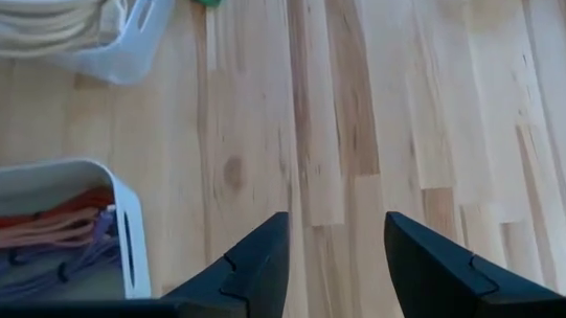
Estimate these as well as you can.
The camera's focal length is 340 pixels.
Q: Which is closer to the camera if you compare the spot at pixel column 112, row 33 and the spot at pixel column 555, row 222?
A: spot at pixel column 112, row 33
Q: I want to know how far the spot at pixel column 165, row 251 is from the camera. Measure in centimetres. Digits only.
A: 32.2
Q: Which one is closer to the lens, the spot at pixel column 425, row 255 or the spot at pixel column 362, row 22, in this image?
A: spot at pixel column 425, row 255
